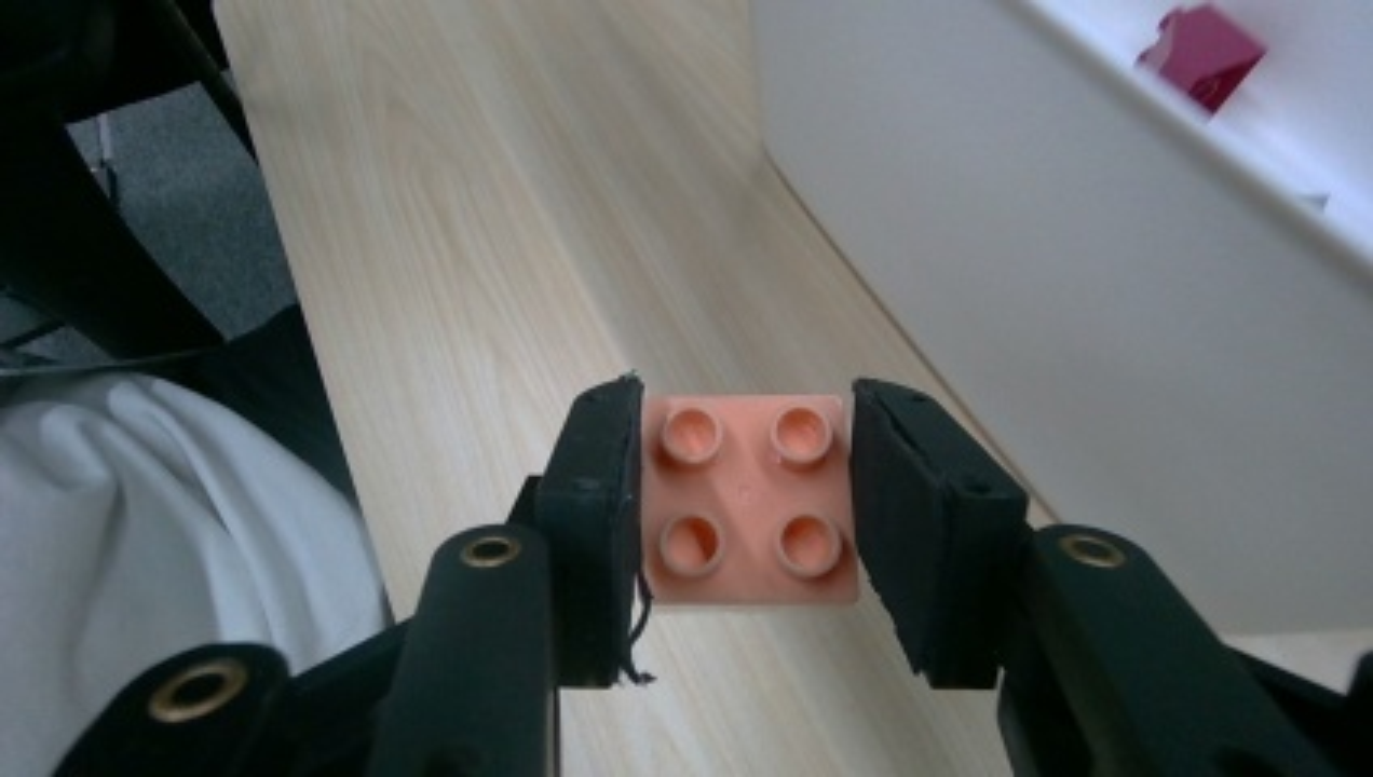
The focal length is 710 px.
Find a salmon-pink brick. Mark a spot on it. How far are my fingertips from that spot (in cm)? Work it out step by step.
Where the fingertips would meet: at (741, 429), depth ≈ 11.2 cm
Salmon-pink brick: at (749, 496), depth ≈ 10.0 cm
Forward = object depth − fingertip depth = 10.0 − 11.2 = -1.2 cm
Right of the fingertips ≈ 0.0 cm
Down from the fingertips ≈ 0.9 cm
Distance = √(forward² + right² + down²) = √((-1.2)² + 0.0² + 0.9²) = 1.5 cm
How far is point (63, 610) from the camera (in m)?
0.24
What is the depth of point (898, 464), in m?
0.08
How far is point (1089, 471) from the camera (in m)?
0.18
